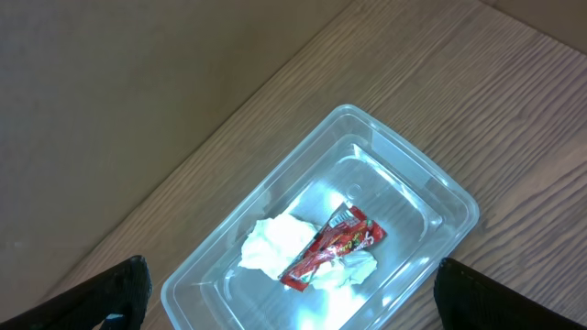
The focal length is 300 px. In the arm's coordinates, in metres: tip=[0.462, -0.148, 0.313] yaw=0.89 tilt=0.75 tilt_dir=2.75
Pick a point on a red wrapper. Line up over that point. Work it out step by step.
Red wrapper: pixel (349, 233)
Where the gripper would land: (352, 256)
Error right in the image ≈ -0.001 m
Error up in the image ≈ 0.028 m
Image right, in the arm's axes = (cos(yaw), sin(yaw)) = (cos(0.89), sin(0.89)) = (0.629, 0.777)
Image up, in the arm's axes = (-sin(yaw), cos(yaw)) = (-0.777, 0.629)
Move = error right × image right + error up × image up = -0.001 × (0.629, 0.777) + 0.028 × (-0.777, 0.629) = (-0.022, 0.017) m
New position = tip + move = (0.462, -0.148) + (-0.022, 0.017) = (0.440, -0.131) m
Distance to move = √((-0.022)² + 0.017²) = 0.028 m
Lined up to begin with (within 0.02 m)? 0.028 ≥ 0.02, so no
